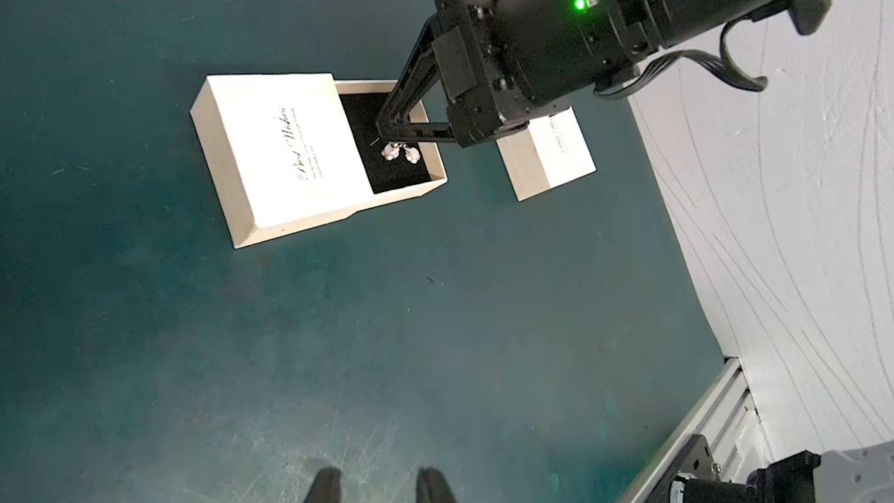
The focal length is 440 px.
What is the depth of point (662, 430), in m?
0.458
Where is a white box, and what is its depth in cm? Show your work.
Pixel: (272, 121)
Edge pixels: (297, 74), (340, 219)
Size in pixels = √((340 − 297)² + (219 − 74)²) = 151 px
True size ≈ 8.1 cm
Depth = focal length × true size ÷ size in pixels = 440 × 8.1 ÷ 151 = 23.6 cm
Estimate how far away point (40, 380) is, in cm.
18.0
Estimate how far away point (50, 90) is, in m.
0.206
